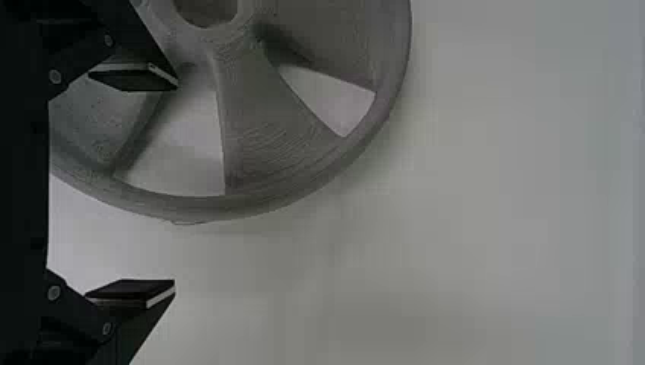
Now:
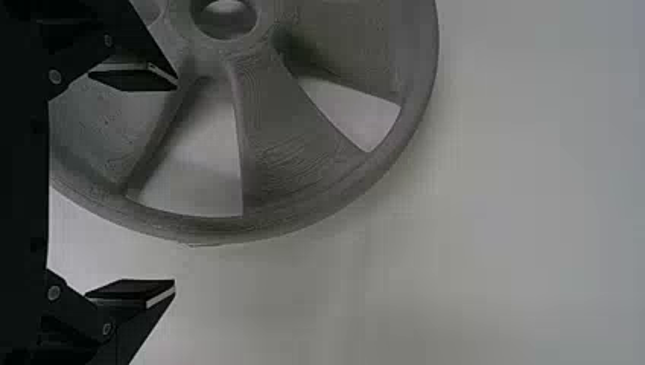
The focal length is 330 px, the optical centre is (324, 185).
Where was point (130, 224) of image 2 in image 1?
[118, 203]
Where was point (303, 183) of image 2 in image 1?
[282, 165]
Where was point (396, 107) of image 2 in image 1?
[371, 94]
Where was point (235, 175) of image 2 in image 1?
[217, 157]
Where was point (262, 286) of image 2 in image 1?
[244, 261]
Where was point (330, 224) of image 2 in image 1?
[308, 204]
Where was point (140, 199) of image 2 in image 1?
[128, 180]
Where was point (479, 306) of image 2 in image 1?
[444, 279]
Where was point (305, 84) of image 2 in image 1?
[284, 72]
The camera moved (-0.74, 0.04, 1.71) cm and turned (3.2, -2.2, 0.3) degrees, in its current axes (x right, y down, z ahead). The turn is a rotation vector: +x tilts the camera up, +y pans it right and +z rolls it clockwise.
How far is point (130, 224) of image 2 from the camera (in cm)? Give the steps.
Same point in image 1: (118, 203)
Lens distortion: small
Without the rotation = (118, 203) rotated by (-3.2, 2.2, -0.3) degrees = (134, 222)
Shift in x = 134 - 130 = 4 px, too small to triangulate
Depth by eye ≈ 18.7 cm
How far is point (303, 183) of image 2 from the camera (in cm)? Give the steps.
Same point in image 1: (282, 165)
Lens distortion: small
Without the rotation = (282, 165) rotated by (-3.2, 2.2, -0.3) degrees = (295, 184)
Shift in x = 295 - 303 = -8 px, too small to triangulate
Depth by eye ≈ 22.9 cm
